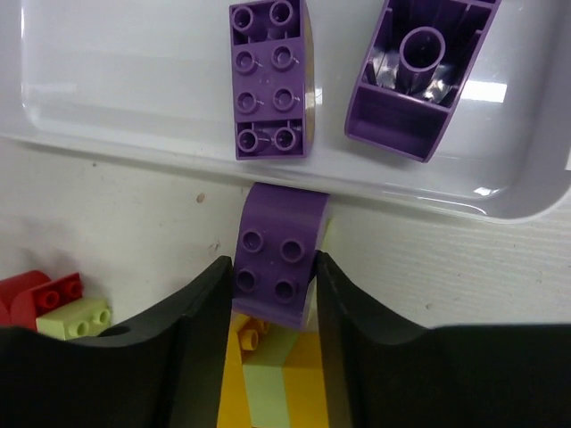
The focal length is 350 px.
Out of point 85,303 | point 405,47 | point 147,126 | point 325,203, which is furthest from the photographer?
point 85,303

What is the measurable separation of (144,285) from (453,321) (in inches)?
6.49

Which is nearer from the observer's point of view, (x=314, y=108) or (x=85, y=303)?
(x=314, y=108)

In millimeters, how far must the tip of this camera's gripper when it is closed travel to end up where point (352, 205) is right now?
45

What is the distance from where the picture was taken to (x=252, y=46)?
0.463 feet

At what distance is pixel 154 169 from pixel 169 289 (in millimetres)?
67

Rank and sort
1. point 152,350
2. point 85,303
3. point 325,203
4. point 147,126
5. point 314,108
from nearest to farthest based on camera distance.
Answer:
point 152,350, point 325,203, point 314,108, point 147,126, point 85,303

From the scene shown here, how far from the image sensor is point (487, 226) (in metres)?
0.15

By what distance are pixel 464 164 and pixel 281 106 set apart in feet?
0.26

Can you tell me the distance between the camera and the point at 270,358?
0.16 m

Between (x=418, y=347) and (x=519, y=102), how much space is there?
13.8 cm

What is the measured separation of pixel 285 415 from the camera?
0.15m

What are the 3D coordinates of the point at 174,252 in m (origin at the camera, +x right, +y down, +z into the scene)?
(-0.062, 0.020, 0.195)

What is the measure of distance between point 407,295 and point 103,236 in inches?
6.74

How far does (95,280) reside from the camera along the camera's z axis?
0.21 meters

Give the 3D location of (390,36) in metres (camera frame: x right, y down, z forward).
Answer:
(0.036, -0.063, 0.123)

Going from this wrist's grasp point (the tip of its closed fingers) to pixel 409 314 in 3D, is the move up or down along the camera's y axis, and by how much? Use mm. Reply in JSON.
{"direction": "down", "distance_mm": 26}

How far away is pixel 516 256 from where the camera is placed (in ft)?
0.48

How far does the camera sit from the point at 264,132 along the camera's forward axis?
0.15 metres

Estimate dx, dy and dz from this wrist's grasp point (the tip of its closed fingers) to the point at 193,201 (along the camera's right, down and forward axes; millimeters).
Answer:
(-44, -27, 37)

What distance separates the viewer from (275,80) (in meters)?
0.14

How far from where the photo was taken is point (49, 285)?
0.20m

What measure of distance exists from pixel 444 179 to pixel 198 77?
0.407 feet

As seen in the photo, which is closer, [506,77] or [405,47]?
[405,47]

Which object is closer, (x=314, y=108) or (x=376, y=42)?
(x=376, y=42)

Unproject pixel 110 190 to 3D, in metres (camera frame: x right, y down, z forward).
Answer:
(-0.101, -0.015, 0.200)

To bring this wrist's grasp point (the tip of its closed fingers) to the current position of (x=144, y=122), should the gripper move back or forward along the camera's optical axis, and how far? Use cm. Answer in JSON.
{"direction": "forward", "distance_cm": 3.6}
